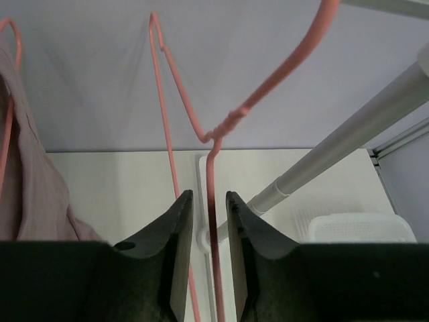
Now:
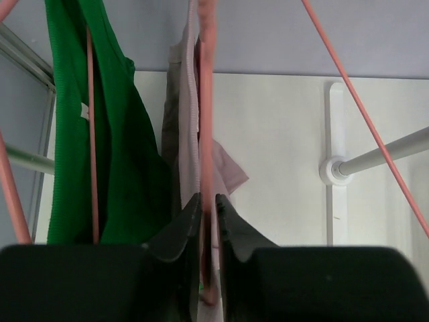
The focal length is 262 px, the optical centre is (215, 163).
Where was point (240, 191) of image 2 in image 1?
hidden
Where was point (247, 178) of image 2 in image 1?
hidden
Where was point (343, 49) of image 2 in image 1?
[201, 129]
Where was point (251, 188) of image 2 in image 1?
hidden
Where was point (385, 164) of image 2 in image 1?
hidden
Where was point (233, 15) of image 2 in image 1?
[87, 103]
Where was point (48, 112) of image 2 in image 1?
out of view
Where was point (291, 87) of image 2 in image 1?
[164, 162]
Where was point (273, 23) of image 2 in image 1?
[130, 110]
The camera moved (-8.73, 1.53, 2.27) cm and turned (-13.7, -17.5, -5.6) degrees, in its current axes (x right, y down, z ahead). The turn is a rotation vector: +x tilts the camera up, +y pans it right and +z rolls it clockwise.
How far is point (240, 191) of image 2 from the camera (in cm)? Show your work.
Match in image 1: hidden, so can't triangulate
Depth by eye ≈ 50.3 cm
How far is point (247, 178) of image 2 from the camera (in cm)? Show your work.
Match in image 1: hidden, so can't triangulate
Depth by eye ≈ 50.5 cm
